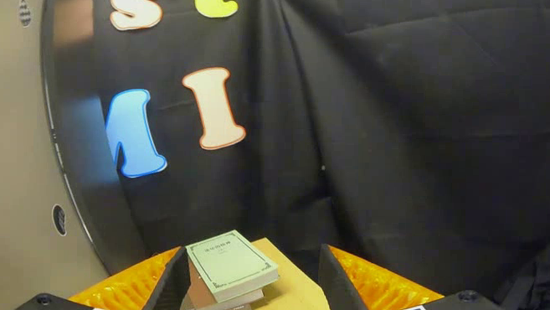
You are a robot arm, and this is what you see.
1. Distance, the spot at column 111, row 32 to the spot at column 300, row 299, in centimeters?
108.4cm
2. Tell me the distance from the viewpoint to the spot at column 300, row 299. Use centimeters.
56.9cm
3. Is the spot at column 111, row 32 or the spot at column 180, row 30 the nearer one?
the spot at column 111, row 32
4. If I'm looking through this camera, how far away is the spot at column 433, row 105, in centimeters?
63.2cm
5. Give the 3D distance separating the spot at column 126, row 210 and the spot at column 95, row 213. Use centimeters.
26.1cm
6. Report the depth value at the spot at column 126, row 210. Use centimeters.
59.0cm
